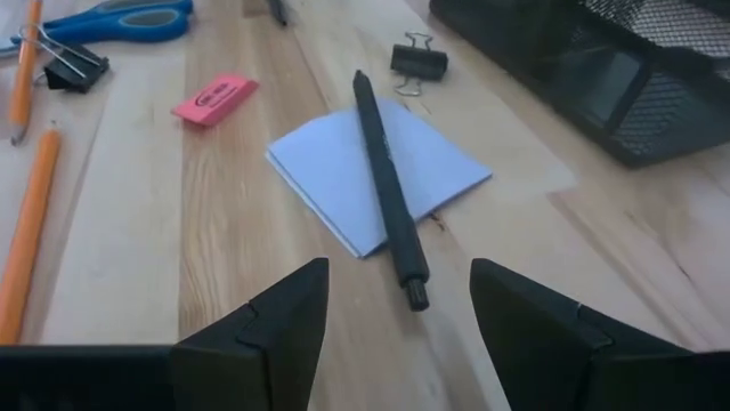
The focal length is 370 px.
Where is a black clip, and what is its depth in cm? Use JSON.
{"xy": [419, 63], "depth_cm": 22.3}
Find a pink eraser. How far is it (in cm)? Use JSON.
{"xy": [203, 110], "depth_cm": 19.6}
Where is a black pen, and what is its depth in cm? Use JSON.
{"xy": [404, 243], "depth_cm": 12.9}
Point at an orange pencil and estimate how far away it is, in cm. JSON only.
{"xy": [24, 246], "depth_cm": 14.2}
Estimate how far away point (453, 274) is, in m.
0.138
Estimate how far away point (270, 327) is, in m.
0.065
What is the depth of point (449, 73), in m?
0.233
